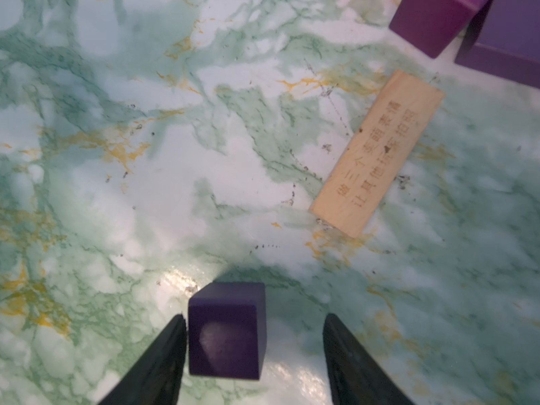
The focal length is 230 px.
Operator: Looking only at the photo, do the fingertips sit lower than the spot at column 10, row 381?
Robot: no
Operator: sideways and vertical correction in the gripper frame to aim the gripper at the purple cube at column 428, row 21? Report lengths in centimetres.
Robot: right 8.4 centimetres, then up 11.0 centimetres
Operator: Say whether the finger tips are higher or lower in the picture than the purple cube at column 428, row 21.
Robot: lower
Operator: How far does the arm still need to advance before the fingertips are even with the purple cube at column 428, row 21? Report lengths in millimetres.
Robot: 70 millimetres
